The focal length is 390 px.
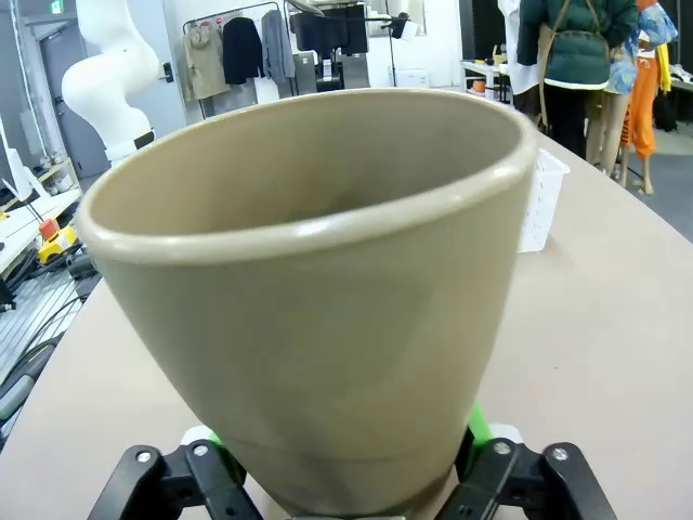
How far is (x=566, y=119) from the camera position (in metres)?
1.576

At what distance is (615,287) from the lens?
9.84 inches

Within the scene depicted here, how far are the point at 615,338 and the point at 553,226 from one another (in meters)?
0.147

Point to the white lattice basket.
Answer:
(538, 200)

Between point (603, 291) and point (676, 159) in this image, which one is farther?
point (676, 159)

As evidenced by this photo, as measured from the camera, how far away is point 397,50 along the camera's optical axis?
350.2 centimetres

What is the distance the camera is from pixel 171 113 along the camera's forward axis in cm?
342.8

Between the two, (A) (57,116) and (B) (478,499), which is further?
(A) (57,116)

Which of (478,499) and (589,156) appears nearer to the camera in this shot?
(478,499)

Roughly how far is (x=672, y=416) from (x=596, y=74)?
1790 mm

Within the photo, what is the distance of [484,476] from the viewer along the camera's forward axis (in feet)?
0.267

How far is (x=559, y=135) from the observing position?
1657 millimetres

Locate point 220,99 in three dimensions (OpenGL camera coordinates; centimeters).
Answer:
(-134.1, 183.2, -368.5)

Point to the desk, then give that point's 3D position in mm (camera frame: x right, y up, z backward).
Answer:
(606,359), at (159, -52, -200)

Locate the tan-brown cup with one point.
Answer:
(313, 294)

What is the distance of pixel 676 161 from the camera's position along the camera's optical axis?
2630mm

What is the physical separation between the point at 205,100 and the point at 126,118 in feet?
11.547

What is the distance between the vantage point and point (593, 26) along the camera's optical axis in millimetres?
1260

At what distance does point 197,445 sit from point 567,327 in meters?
0.228

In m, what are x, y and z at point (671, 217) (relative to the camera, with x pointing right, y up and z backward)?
(2.093, 0.365, -1.892)
